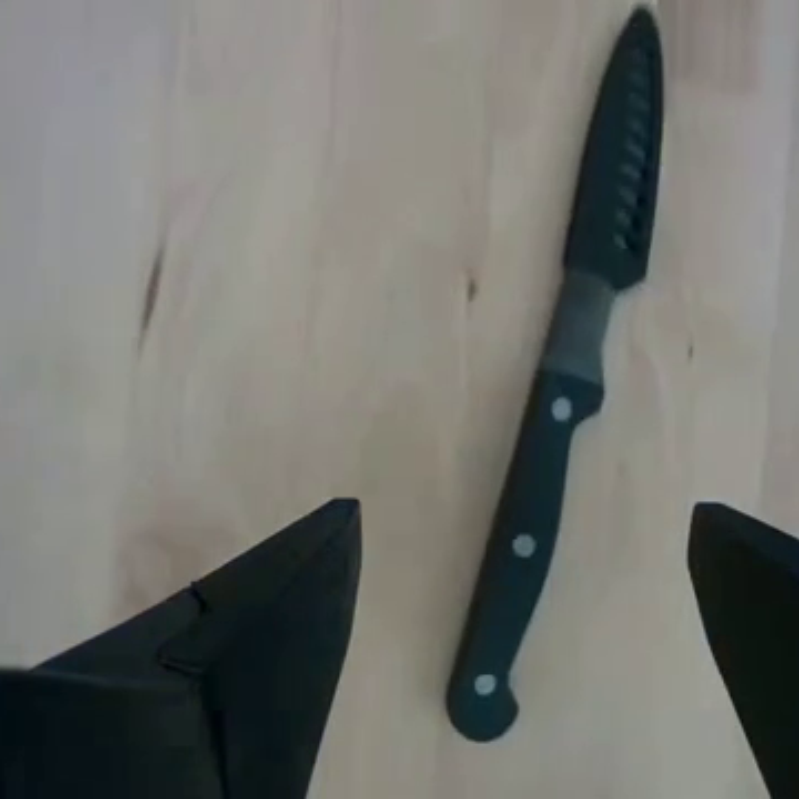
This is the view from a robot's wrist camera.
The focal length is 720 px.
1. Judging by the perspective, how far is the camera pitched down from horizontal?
86 degrees.
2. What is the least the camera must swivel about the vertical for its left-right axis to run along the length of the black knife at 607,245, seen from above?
76 degrees.
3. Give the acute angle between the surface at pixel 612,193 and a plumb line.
83 degrees.
